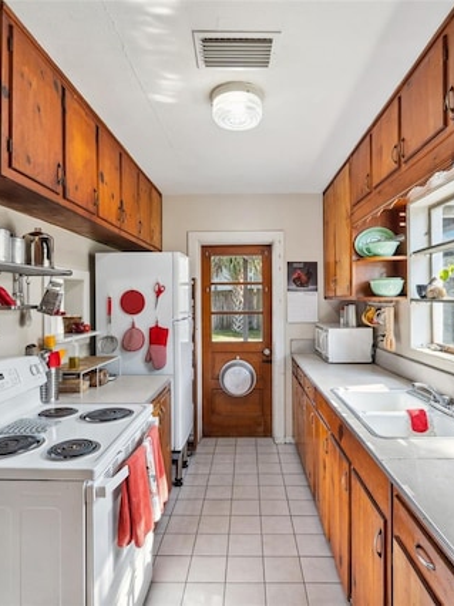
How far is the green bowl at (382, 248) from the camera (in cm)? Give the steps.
Edges: (365, 247), (398, 247)
Physical size ≈ 23.5 cm
Size in the image = 398 - 365 = 33 px
Focal length ≈ 400 px
Depth = focal length · physical size / size in the image = 400 · 23.5 / 33 = 284.8 cm
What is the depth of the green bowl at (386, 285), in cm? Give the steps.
Edges: (369, 286), (403, 286)
Physical size ≈ 23.8 cm
Size in the image = 403 - 369 = 34 px
Depth = focal length · physical size / size in the image = 400 · 23.8 / 34 = 280.0 cm
